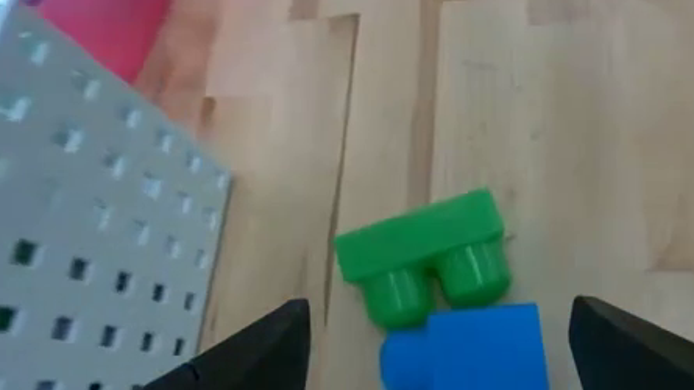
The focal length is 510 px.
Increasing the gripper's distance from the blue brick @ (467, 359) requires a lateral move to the left.
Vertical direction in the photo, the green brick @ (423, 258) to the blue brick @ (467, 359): down.
